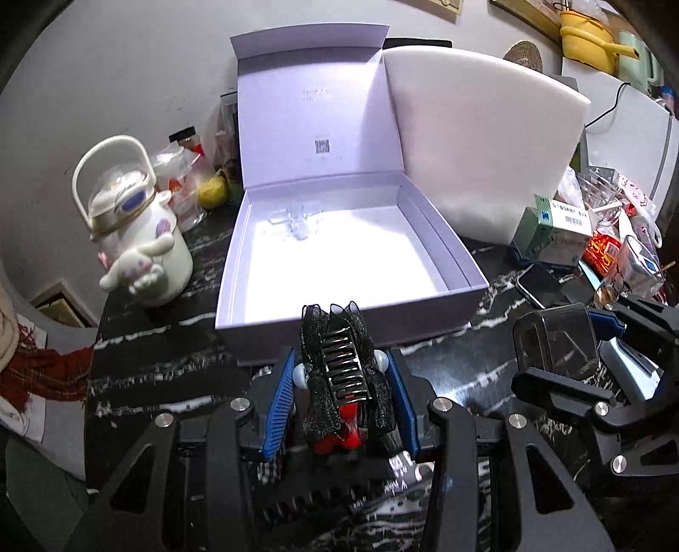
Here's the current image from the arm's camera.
How far back from the lens is pixel (x=302, y=146)? Report lengths in cm. A rough figure will do.
=> about 31 cm
At what distance from the camera does pixel (x=138, y=166) appear? Report lengths in cm. A rough figure will do.
=> about 19 cm
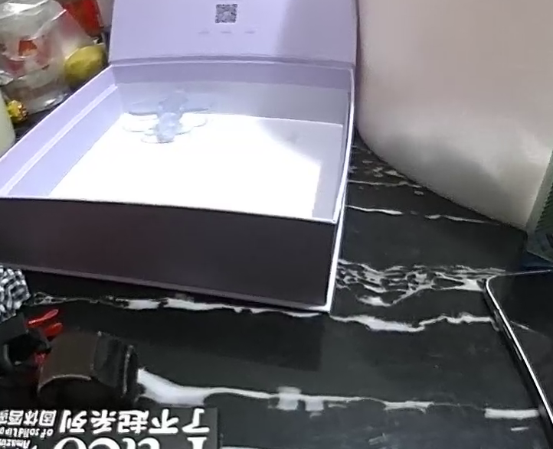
How far back from the lens is pixel (x=263, y=349)? Report lengths in cm. A rough figure will do.
=> about 23 cm
At what distance from the camera does pixel (x=353, y=244) appear? Report lengths in cm. A rough figure will do.
=> about 29 cm
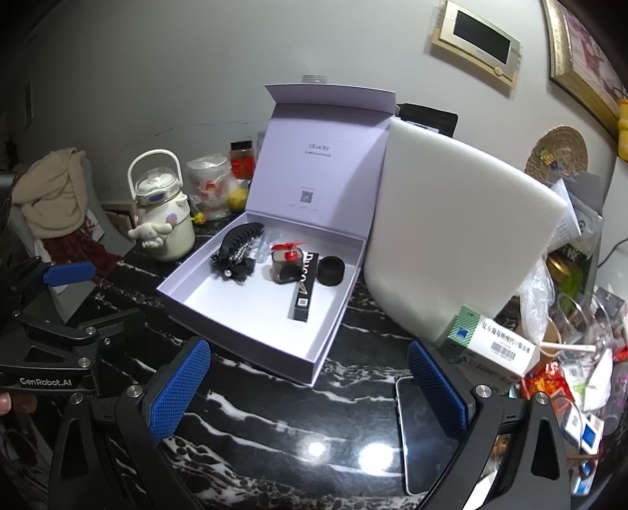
How far back from the lens is pixel (x=137, y=231)? Report lengths in cm. A rough figure will do.
=> about 32 cm
At what distance from the camera does pixel (x=289, y=422) appear? Report lengths in cm. A rough figure will do.
=> about 21 cm
